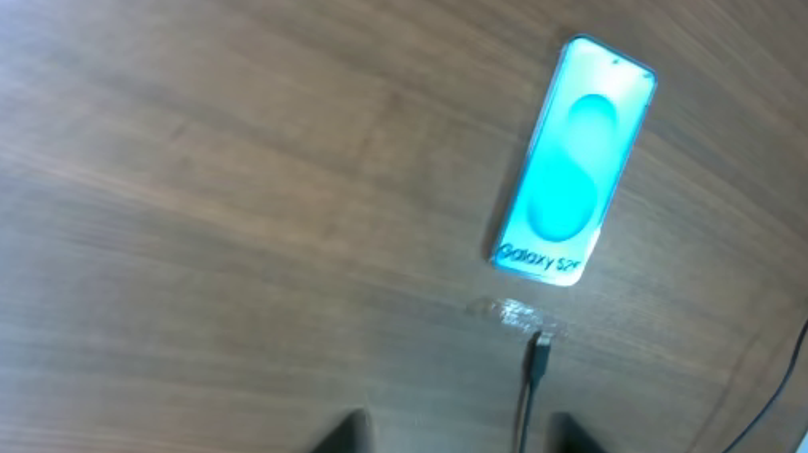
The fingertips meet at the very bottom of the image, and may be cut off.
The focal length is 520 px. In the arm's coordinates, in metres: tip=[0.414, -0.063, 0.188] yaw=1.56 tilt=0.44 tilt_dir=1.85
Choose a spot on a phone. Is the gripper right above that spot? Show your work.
Phone: at (602, 83)
Where the gripper would land: (306, 202)
Gap right in the picture ≈ 0.176 m
Gap up in the picture ≈ 0.059 m
Picture right, in the arm's axes = (cos(yaw), sin(yaw)) = (cos(1.56), sin(1.56)) = (0.011, 1.000)
Picture up, in the arm's axes = (-sin(yaw), cos(yaw)) = (-1.000, 0.011)
Move = gap right · picture right + gap up · picture up = 0.176 · (0.011, 1.000) + 0.059 · (-1.000, 0.011) = (-0.057, 0.177) m
Target = tip + move = (0.414, -0.063) + (-0.057, 0.177) = (0.357, 0.114) m
Length of the move = √((-0.057)² + 0.177²) = 0.186 m
Lined up (within 0.02 m)? 0.186 ≥ 0.02, so no
